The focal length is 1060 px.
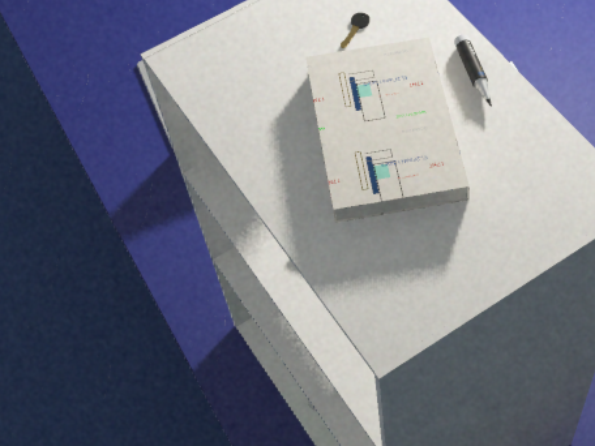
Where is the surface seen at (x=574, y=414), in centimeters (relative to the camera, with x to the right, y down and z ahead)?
(37.9, 26.2, 143.3)

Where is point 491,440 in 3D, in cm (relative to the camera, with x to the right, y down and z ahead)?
(23.6, 26.5, 128.5)

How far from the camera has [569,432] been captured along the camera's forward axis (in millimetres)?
1494

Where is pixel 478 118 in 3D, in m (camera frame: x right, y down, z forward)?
(0.184, -0.107, 1.066)

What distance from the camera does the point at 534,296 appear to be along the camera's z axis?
3.282 ft

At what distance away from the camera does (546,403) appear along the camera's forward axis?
1.307 meters

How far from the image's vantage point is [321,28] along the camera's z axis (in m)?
1.150

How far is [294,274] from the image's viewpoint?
4.081 ft

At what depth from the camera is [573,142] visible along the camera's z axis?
1.038 metres

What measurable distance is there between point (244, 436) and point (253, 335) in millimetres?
163

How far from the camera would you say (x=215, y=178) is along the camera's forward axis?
1328mm

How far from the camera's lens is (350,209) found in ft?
3.295

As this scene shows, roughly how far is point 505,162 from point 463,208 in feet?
0.224

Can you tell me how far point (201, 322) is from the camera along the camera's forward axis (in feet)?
5.664
